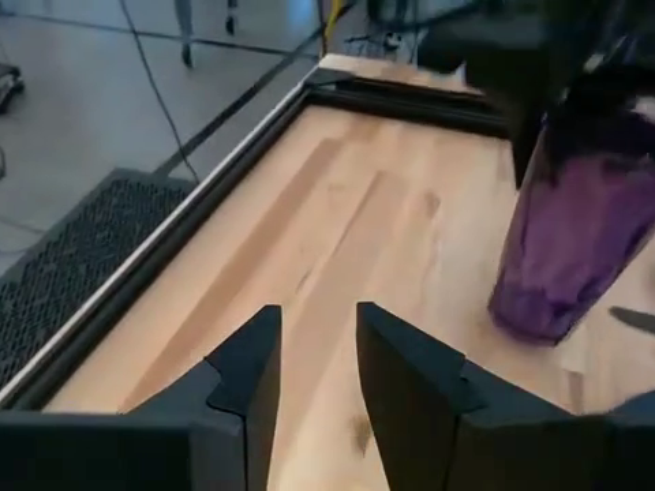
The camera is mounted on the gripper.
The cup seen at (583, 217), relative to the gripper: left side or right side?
Right
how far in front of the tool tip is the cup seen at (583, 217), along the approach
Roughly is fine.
16 cm
